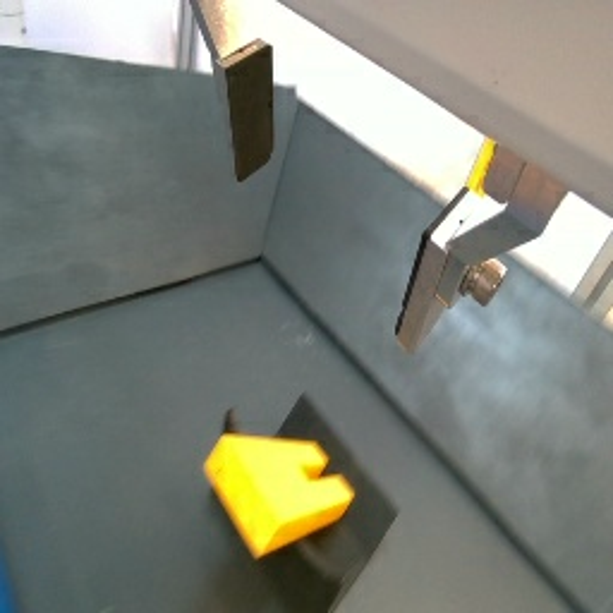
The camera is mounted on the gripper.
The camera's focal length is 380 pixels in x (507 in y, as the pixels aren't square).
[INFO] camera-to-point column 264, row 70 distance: 14.2 cm
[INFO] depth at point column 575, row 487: 37.6 cm
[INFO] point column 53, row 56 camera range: 39.5 cm
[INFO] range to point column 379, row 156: 56.1 cm
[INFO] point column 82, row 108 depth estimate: 40.9 cm
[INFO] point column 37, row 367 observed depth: 34.7 cm
